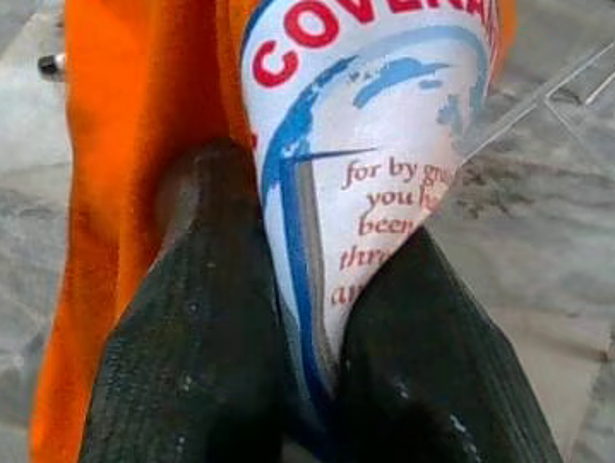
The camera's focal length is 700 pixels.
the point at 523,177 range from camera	130.7 cm
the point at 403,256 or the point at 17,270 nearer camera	the point at 403,256
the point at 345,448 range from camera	6.4 cm
